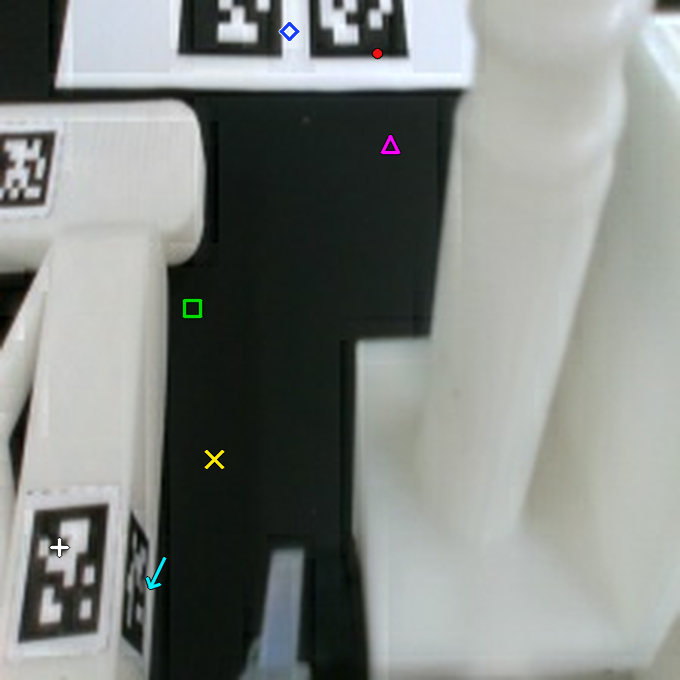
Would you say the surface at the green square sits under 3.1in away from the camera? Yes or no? No.
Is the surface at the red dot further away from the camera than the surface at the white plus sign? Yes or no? Yes.
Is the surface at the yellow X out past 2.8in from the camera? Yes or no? Yes.
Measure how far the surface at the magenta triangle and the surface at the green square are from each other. 3.7in.
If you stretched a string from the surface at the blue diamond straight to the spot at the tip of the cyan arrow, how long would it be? 6.1in.
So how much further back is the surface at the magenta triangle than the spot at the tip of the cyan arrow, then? 2.5in.
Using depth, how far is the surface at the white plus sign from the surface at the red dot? 6.9in.
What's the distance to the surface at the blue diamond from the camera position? 9.1in.
